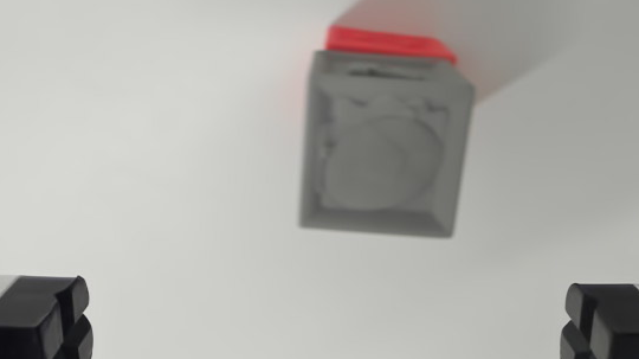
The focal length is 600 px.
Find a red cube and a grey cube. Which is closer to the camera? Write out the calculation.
Red cube: at (392, 43), depth ~ 27.4 cm
Grey cube: at (386, 146), depth ~ 19.7 cm
Depths: 19.7 < 27.4
Answer: grey cube
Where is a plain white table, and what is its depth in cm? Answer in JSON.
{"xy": [107, 30], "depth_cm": 29.0}
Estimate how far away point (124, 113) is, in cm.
30.2
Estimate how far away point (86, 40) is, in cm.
29.2
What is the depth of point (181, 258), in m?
0.326
